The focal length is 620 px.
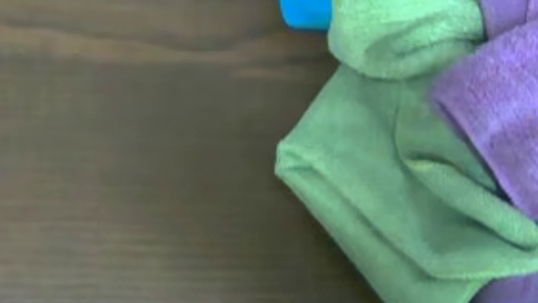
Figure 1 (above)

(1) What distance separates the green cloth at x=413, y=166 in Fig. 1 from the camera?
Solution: Roughly 321mm from the viewpoint.
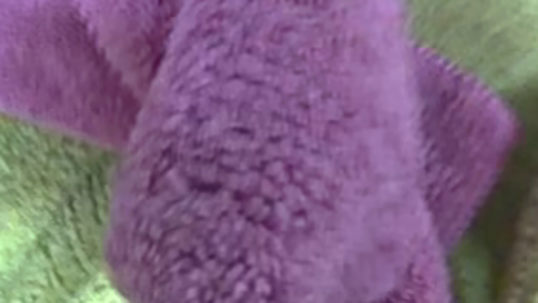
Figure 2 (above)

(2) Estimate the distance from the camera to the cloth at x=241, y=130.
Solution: Close to 80mm.
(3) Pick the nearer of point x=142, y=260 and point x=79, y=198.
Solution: Point x=142, y=260 is closer to the camera.
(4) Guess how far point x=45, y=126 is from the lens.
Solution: 111mm.
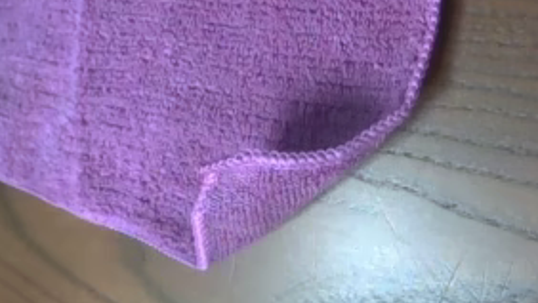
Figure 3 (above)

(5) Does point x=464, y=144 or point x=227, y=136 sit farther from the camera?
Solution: Point x=227, y=136 is farther.
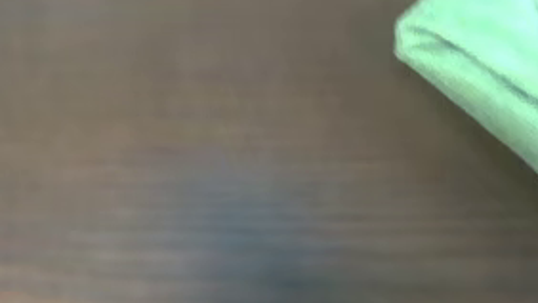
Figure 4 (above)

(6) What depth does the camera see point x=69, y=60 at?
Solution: It's about 275mm away.
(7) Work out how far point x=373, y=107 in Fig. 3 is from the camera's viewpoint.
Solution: Roughly 196mm.
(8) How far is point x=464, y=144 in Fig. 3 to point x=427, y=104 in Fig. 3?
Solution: I get 16mm.
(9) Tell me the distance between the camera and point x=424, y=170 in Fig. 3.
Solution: 192mm, roughly.
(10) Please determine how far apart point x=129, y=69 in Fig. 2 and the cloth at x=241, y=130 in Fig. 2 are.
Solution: About 31mm, straight-line.
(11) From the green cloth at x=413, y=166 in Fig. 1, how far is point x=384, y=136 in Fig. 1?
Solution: roughly 22mm
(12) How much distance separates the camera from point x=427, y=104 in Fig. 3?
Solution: Point x=427, y=104 in Fig. 3 sits about 188mm away.
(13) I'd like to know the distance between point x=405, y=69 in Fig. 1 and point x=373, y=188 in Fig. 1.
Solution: That's roughly 67mm.
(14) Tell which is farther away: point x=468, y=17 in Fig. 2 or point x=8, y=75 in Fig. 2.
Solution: The more distant is point x=468, y=17 in Fig. 2.
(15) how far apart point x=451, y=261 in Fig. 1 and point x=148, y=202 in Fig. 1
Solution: 146mm
